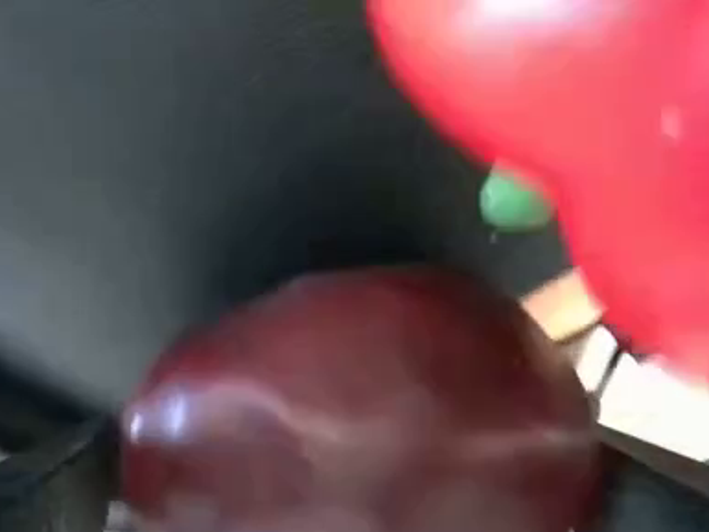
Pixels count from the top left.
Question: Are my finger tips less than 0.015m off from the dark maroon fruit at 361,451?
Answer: no

